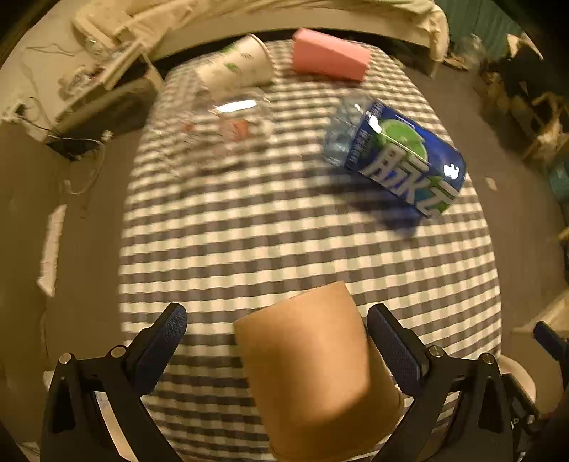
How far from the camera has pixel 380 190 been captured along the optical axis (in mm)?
180

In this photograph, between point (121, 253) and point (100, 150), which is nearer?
point (121, 253)

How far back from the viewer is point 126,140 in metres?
0.52

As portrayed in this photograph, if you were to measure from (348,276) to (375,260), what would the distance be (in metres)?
0.03

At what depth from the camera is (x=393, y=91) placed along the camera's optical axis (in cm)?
21.5

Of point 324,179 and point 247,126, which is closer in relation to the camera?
point 247,126

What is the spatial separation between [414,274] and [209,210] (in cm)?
18.8

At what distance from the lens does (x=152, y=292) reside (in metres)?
0.17

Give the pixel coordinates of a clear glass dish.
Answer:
[220, 128]

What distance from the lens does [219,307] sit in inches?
6.57

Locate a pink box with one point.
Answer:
(331, 55)

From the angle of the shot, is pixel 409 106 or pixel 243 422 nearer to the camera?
pixel 243 422

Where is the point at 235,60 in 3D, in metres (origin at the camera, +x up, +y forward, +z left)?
(0.204, 0.177, 0.045)

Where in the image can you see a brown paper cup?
[312,376]

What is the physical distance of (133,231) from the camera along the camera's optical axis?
0.19 meters

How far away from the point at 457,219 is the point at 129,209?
0.35 metres

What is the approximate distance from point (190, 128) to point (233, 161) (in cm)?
8.5

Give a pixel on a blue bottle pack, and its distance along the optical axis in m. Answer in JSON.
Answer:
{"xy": [402, 160], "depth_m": 0.125}

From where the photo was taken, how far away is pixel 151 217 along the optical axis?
19.3 centimetres

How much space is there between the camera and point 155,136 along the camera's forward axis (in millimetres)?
224

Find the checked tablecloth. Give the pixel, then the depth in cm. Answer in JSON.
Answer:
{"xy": [285, 241], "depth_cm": 17.6}

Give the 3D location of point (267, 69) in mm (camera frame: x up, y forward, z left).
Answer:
(202, 195, 10)
